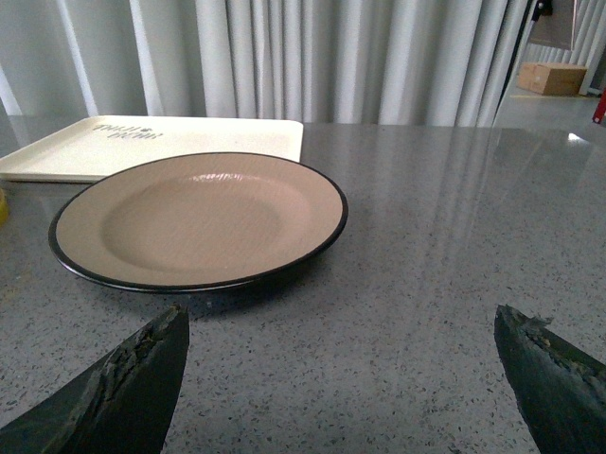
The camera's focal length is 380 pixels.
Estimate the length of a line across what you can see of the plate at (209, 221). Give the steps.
Physical size: about 21.1 cm
Edge pixels: (50, 237), (346, 207)
Size in pixels = sqrt((346 - 50)^2 + (237 - 207)^2) = 298 px
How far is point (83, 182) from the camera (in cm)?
45.1
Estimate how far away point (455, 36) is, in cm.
65.4
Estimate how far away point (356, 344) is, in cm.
24.0
